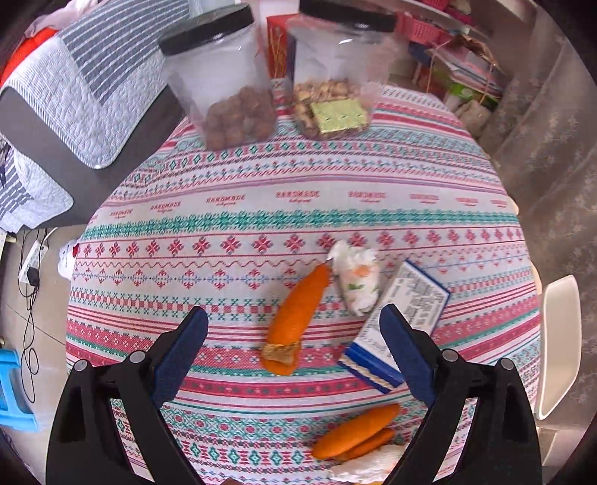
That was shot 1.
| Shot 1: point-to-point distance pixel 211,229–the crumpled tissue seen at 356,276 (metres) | 0.137 |
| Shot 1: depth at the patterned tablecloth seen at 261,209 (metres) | 0.213 |
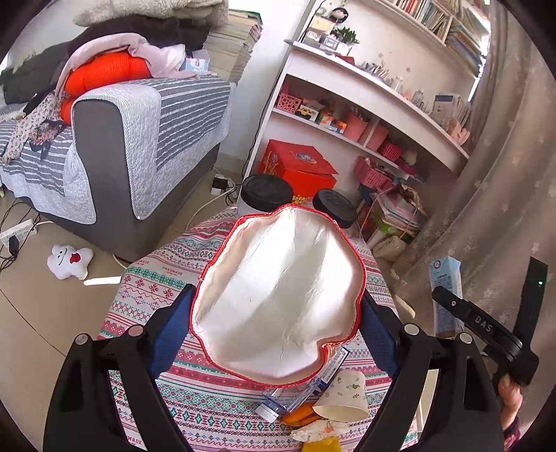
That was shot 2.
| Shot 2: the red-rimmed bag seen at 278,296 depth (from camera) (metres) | 0.098 |
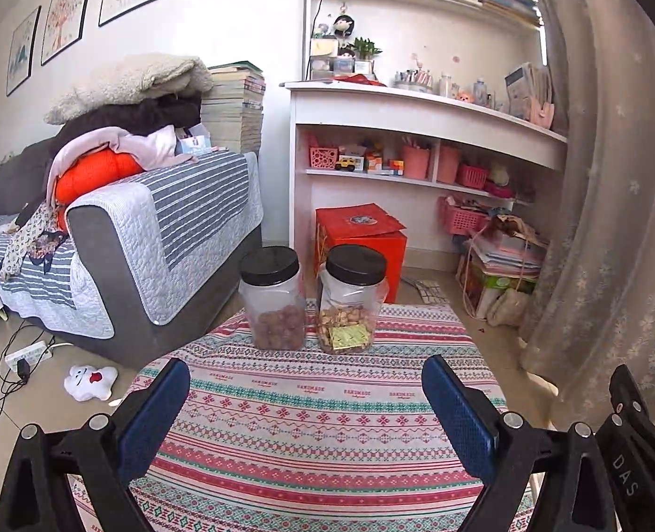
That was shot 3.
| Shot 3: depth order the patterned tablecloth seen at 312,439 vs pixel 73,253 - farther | pixel 73,253 |
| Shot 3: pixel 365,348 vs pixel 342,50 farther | pixel 342,50 |
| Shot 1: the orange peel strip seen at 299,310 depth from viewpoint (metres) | 0.160 |
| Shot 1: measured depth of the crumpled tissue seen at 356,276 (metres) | 0.167 |
